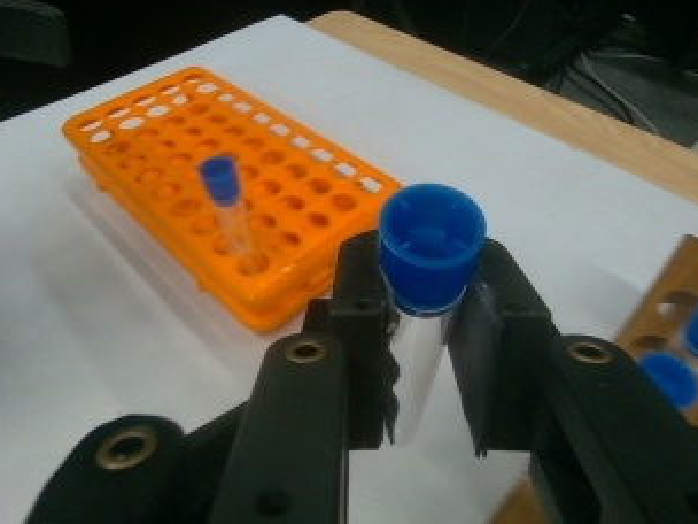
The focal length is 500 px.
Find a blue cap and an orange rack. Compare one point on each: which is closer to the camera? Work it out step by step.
Blue cap: at (432, 219), depth ≈ 7.3 cm
Orange rack: at (145, 139), depth ≈ 36.3 cm
Compare the depths: 7.3 < 36.3
Closer: blue cap
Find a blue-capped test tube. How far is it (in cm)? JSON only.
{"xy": [219, 173], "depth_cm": 21.6}
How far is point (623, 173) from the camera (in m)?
0.39
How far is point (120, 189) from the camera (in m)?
0.33
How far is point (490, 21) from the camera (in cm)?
149.1
